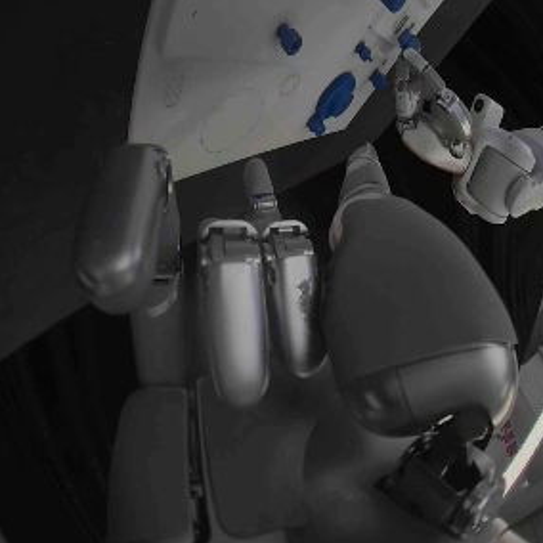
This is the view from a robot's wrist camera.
Pixel (385, 14) or pixel (381, 52): which one is farther away from the camera?
Answer:
pixel (381, 52)
I'm trying to figure out how much farther back pixel (373, 81) is than pixel (354, 46). Any idea, in cm? Just the number.
Answer:
9.0
Give me the range from the camera to pixel (280, 39). (Unit: cm) Just the number.
Answer:
13.8
Which is farther away in this picture, pixel (366, 73) or pixel (369, 86)?
Answer:
pixel (369, 86)
How far does pixel (373, 81) sit from pixel (385, 14), in cm? Just the number.
Answer:
13.3
